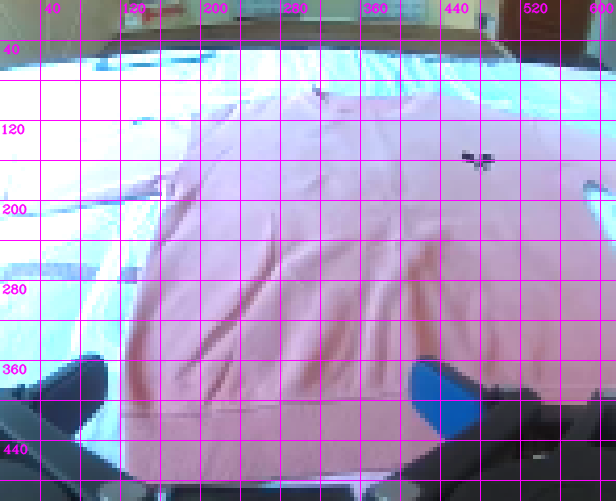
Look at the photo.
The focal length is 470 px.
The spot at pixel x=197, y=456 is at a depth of 295 millimeters.
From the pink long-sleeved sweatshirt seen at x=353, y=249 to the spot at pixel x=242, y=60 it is 528 millimeters.
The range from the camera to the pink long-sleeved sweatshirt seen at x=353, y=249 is 442 millimeters.
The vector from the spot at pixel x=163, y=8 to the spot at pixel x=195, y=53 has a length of 1828 millimeters.
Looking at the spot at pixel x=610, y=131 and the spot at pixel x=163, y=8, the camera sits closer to the spot at pixel x=610, y=131.
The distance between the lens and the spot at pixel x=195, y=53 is 836 millimeters.
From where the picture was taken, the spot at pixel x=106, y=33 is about 2002 millimeters away.
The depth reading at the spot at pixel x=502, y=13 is 2880 millimeters.
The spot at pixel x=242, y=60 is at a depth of 804 millimeters.
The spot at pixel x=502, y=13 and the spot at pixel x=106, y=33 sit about 2677 millimeters from each other.
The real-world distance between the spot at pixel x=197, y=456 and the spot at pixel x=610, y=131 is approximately 748 millimeters.
